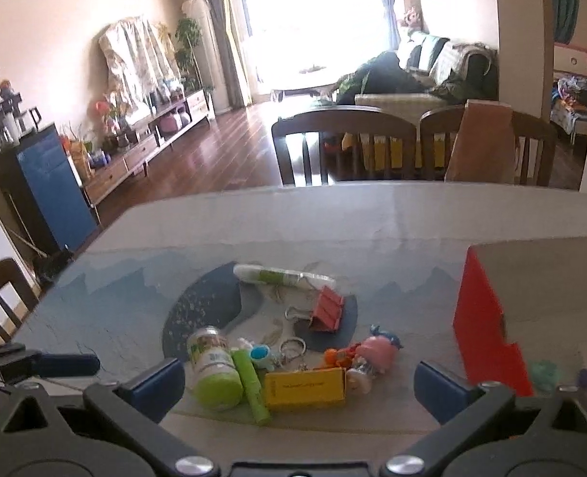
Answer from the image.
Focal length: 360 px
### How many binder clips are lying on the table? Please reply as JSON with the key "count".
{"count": 1}

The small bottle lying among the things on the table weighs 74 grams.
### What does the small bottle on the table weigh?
The small bottle weighs 74 grams.

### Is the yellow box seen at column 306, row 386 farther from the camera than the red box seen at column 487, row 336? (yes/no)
Yes

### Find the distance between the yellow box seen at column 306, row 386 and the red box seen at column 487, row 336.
Around 157mm, point to point.

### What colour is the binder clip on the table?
The binder clip is red.

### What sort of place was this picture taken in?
A home living and dining area

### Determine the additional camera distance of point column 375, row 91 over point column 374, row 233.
Looks like 1454mm.

